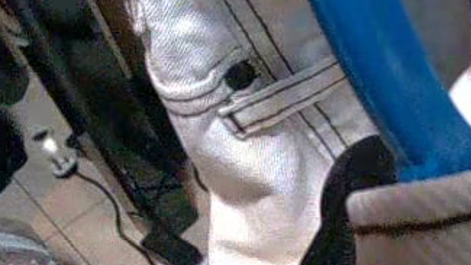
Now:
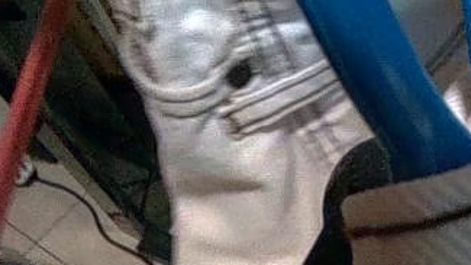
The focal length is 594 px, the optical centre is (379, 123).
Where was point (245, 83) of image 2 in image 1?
moved
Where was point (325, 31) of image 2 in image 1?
on the gripper
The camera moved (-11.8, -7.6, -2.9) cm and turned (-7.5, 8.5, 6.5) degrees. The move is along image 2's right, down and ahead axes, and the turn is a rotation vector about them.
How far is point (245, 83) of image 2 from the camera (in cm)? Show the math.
In image 1: it moved, so can't triangulate
Depth by eye ≈ 12.3 cm
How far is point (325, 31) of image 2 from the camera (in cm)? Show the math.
In image 1: it moves with the camera, so can't triangulate
Depth by eye ≈ 5.7 cm
